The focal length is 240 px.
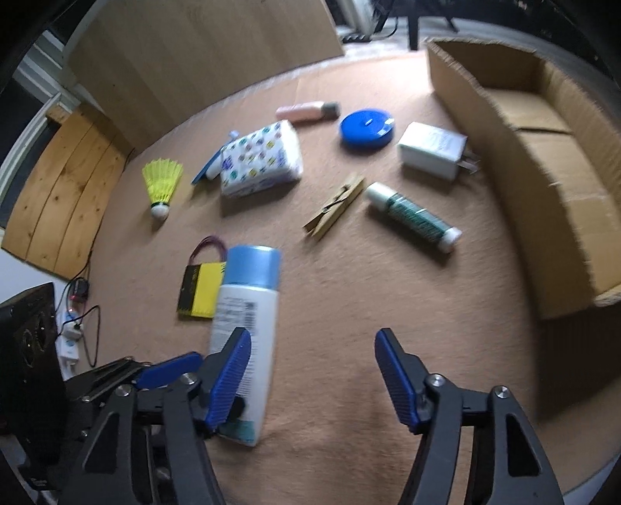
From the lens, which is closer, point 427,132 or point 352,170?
point 427,132

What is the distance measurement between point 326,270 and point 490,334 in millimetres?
118

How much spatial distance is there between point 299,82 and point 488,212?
306mm

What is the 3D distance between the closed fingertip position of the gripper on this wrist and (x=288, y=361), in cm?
3.9

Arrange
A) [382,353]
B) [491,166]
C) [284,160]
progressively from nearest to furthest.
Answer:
[382,353]
[491,166]
[284,160]

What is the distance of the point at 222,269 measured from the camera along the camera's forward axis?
0.199m

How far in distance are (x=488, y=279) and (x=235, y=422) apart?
19.1cm

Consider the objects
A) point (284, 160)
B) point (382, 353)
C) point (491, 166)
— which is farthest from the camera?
point (284, 160)

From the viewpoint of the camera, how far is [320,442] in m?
0.127

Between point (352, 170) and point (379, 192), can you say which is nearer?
point (379, 192)

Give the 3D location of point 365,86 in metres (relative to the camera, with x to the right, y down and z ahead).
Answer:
(0.063, -0.217, 0.218)

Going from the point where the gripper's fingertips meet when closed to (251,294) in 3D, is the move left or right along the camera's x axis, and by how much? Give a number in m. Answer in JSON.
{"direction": "left", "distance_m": 0.042}

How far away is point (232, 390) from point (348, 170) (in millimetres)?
178

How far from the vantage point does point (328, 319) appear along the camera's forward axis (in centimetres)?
15.4

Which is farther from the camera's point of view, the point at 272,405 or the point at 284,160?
the point at 284,160

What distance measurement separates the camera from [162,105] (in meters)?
0.349

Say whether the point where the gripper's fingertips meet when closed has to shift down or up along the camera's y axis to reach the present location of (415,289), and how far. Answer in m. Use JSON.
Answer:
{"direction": "up", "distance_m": 0.025}

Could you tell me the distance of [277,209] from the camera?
0.200 m

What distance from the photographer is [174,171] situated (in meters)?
0.266

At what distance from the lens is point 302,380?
14.7 centimetres

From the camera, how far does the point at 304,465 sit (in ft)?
0.408

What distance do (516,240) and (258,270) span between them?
0.608ft

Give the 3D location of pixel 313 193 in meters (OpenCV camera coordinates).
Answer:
(0.001, -0.063, 0.191)

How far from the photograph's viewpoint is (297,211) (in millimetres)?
191

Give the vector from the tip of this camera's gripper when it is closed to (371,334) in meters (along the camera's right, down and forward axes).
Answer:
(0.036, 0.003, 0.012)

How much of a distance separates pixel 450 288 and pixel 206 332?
0.191 metres

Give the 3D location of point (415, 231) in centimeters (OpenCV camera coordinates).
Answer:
(7.0, -2.6, 15.0)
